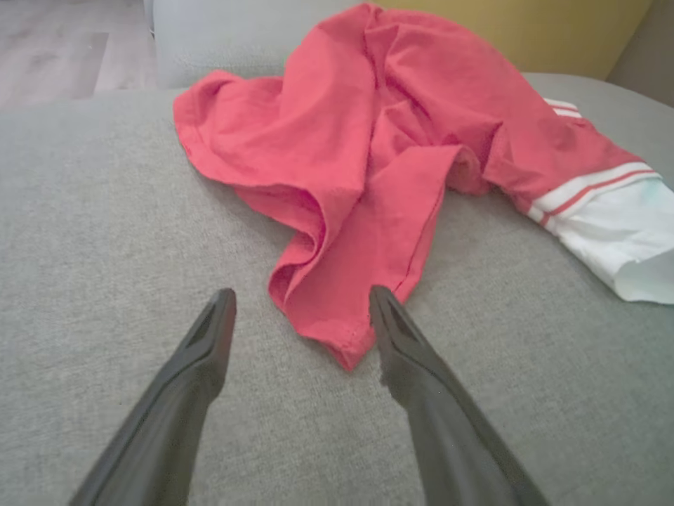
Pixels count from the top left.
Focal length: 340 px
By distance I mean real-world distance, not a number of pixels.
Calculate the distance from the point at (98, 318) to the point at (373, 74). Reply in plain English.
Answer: Roughly 0.252 meters in a straight line.
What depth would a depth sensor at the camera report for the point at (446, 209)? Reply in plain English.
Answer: The camera is 0.220 meters from the point at (446, 209).
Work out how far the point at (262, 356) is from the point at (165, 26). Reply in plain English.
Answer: About 0.810 meters.
